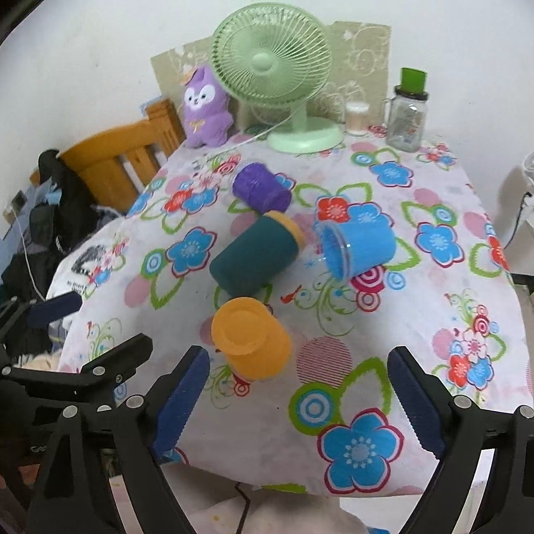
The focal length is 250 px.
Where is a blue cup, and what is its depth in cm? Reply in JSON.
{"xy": [353, 247], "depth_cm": 25.3}
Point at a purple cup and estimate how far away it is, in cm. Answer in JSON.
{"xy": [255, 184], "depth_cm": 34.0}
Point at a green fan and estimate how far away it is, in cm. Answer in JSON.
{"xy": [287, 65], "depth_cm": 28.7}
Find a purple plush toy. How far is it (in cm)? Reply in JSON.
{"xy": [207, 119], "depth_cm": 48.0}
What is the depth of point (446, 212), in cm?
35.8
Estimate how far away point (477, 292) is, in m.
0.277
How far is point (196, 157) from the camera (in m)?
0.522
